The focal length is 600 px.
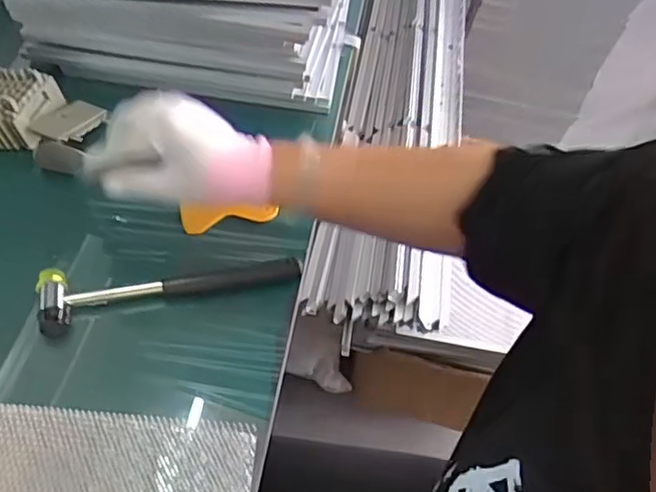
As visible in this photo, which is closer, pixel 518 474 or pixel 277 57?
pixel 518 474

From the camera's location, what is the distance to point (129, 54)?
2.219ft

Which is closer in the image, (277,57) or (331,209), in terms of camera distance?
(331,209)

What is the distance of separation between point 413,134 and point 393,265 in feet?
0.90

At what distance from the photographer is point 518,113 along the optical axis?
1662 mm

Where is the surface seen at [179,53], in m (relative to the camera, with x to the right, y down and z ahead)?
(-0.168, -0.216, 0.668)

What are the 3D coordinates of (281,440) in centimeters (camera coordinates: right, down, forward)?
(-5.3, 21.9, 66.0)

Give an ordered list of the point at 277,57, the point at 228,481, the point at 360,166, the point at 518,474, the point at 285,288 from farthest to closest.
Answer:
the point at 277,57
the point at 285,288
the point at 360,166
the point at 228,481
the point at 518,474

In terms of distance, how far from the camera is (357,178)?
0.52 m

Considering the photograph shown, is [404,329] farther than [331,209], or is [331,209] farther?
[404,329]

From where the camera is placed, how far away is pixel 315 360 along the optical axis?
121.5 cm

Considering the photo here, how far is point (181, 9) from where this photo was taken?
2.034 ft

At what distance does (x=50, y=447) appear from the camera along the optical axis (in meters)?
0.44

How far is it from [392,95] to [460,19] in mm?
179

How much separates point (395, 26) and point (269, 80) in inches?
20.01

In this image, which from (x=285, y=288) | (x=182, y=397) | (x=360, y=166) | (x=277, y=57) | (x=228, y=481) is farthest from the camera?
(x=182, y=397)

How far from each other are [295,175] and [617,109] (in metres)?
1.19

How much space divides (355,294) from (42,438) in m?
0.43

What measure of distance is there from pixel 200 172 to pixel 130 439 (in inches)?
8.89

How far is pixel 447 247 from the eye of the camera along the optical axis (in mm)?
533

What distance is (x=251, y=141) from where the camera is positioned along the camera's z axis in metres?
0.52

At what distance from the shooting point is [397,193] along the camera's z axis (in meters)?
0.52

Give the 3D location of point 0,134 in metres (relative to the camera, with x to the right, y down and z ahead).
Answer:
(-0.359, -0.122, 0.624)
